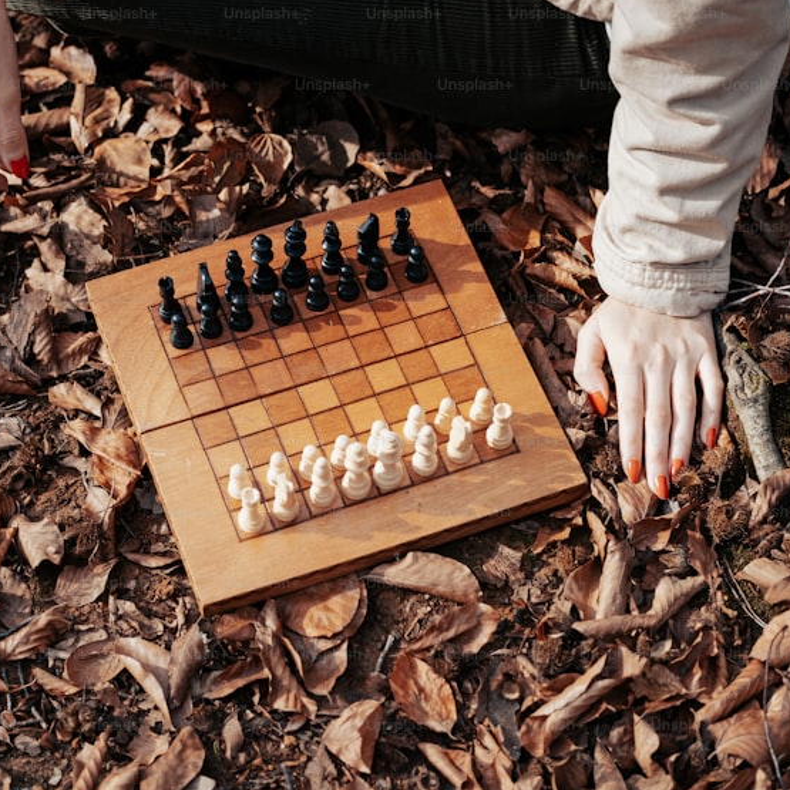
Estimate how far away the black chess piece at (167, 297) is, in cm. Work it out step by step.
Edges: (159, 278), (170, 323)
True size ≈ 9.9 cm
Size in pixels = √((170 − 159)² + (323 − 278)²) = 46 px
Focal length ≈ 1180 px
Distance from the camera = focal length × true size / size in pixels = 1180 × 9.9 / 46 = 254.0 cm
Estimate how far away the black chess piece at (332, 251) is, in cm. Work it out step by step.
Edges: (333, 221), (332, 275)
True size ≈ 11.7 cm
Size in pixels = √((333 − 332)² + (275 − 221)²) = 54 px
Distance from the camera = focal length × true size / size in pixels = 1180 × 11.7 / 54 = 255.7 cm
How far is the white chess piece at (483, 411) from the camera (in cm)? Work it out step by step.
Edges: (486, 387), (477, 429)
True size ≈ 8.8 cm
Size in pixels = √((486 − 477)² + (429 − 387)²) = 43 px
Distance from the camera = focal length × true size / size in pixels = 1180 × 8.8 / 43 = 241.5 cm
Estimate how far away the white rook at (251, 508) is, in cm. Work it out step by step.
Edges: (244, 487), (256, 535)
True size ≈ 9.4 cm
Size in pixels = √((256 − 244)² + (535 − 487)²) = 49 px
Distance from the camera = focal length × true size / size in pixels = 1180 × 9.4 / 49 = 226.4 cm
